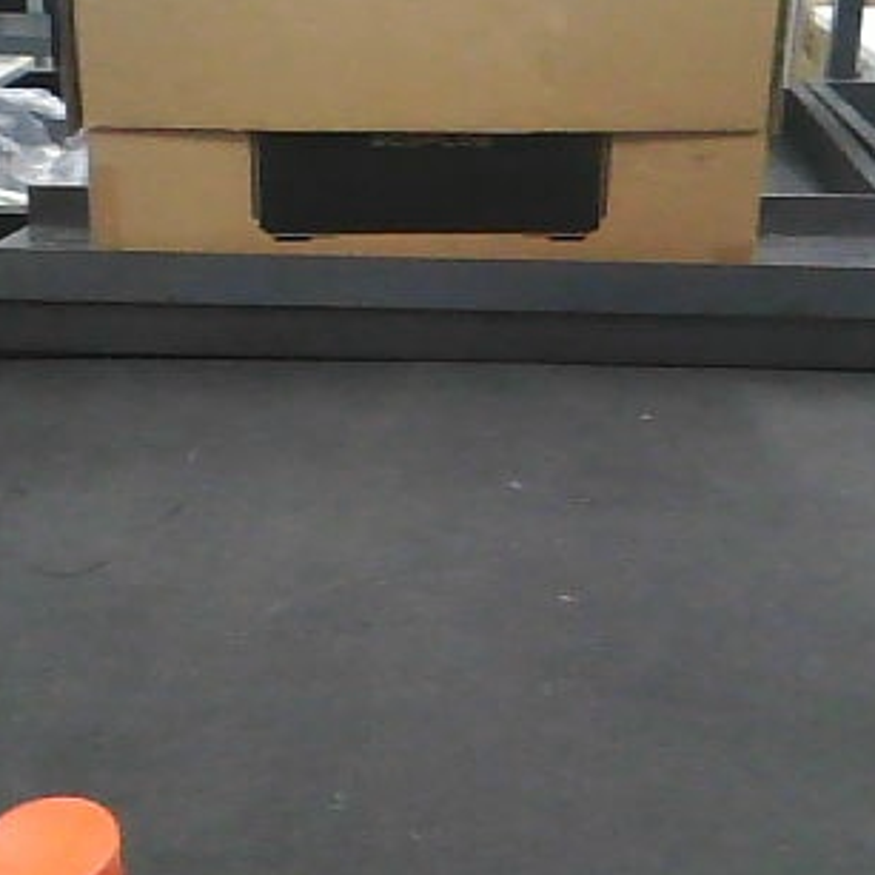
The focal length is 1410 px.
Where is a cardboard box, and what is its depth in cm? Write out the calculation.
Location: (523, 78)
Edge pixels: (80, 74), (772, 80)
Apparent span = √((772 − 80)² + (80 − 74)²) = 692 px
Physical span ≈ 45.0 cm
Distance from the camera = focal length × physical span / apparent span = 1410 × 45.0 / 692 = 91.7 cm
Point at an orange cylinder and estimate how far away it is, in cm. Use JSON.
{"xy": [47, 862], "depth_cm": 44.1}
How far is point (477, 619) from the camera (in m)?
0.70
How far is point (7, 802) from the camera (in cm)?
58.0
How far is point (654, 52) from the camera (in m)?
0.93
